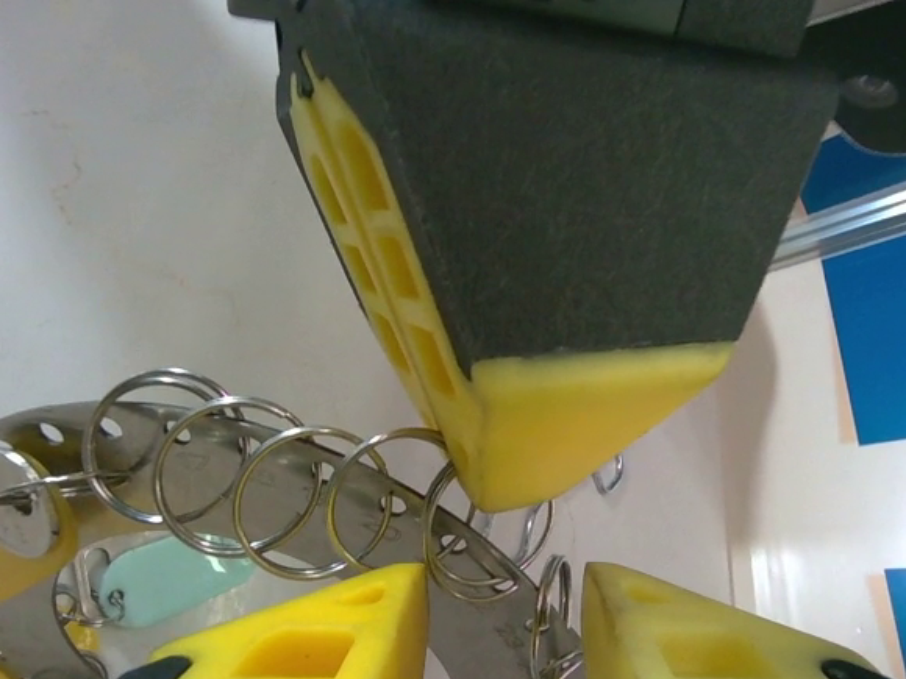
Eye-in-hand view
What about the teal key, within 0.09 m of the jaw tips?

No

